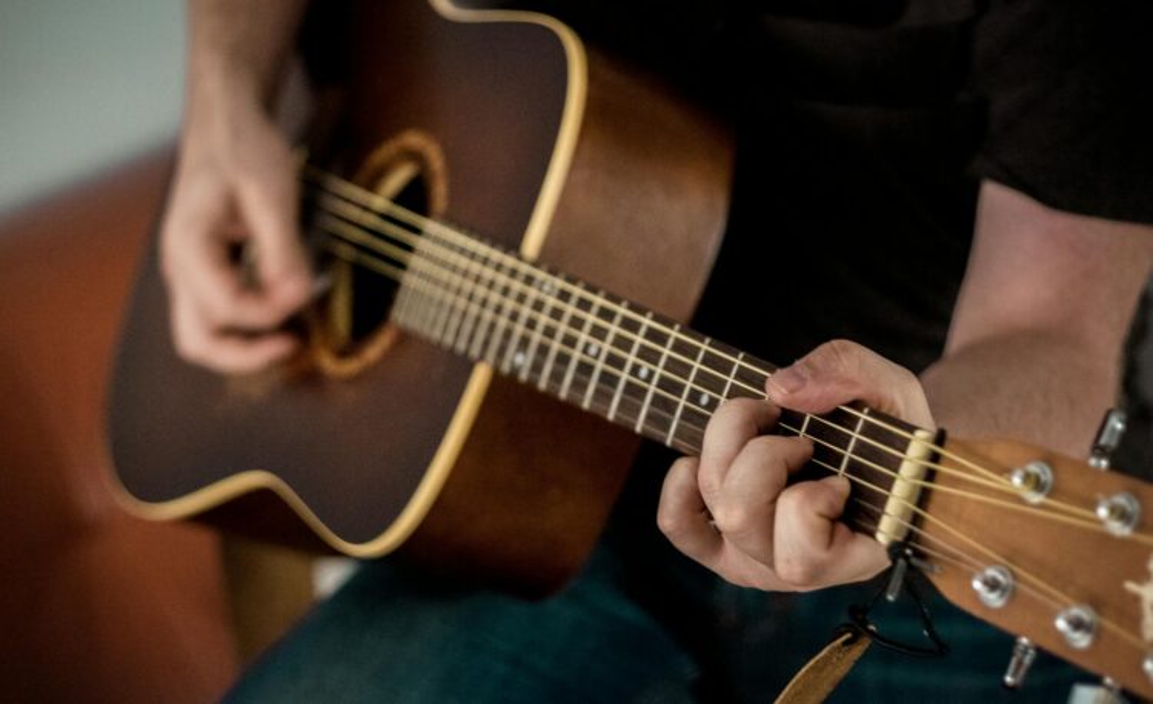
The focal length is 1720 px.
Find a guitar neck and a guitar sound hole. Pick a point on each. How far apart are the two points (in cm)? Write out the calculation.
Guitar neck: pixel (623, 358), depth ≈ 101.8 cm
Guitar sound hole: pixel (374, 254), depth ≈ 134.5 cm
Offset across the image ≈ 20.2 cm
Depth offset = 134.5 − 101.8 = 32.7 cm
Total distance = √(offset across the image² + depth offset²) = √(20.2² + 32.7²) = 38.4 cm
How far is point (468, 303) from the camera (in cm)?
119.2
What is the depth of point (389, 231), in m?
1.326
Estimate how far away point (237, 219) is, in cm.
145.9
